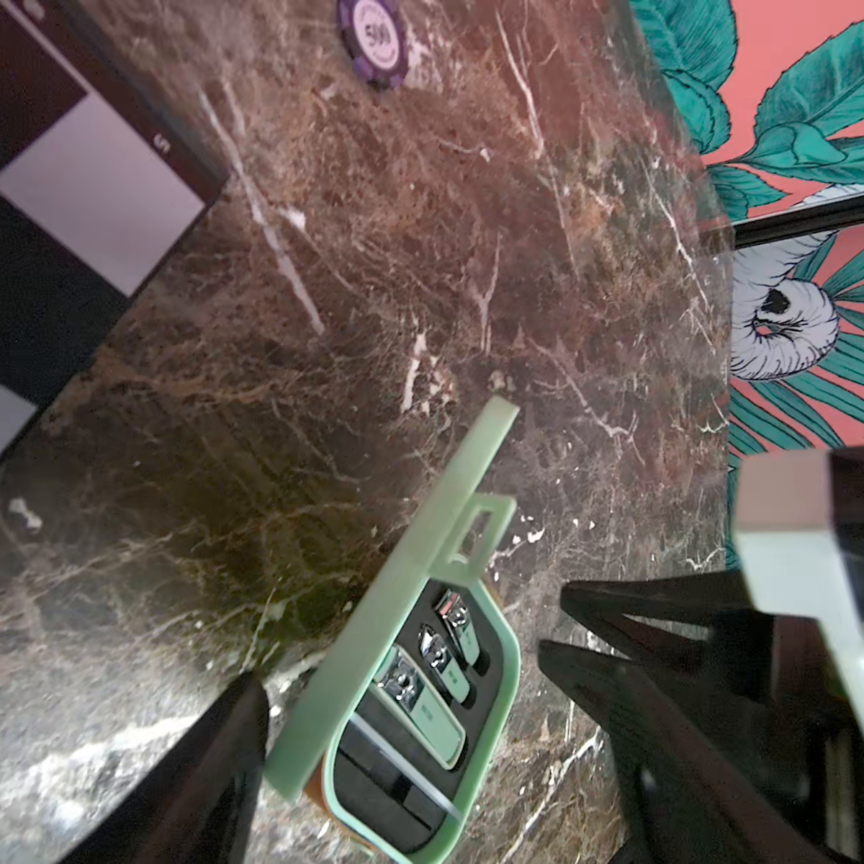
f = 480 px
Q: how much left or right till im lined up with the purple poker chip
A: left: 22 mm
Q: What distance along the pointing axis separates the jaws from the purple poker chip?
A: around 207 mm
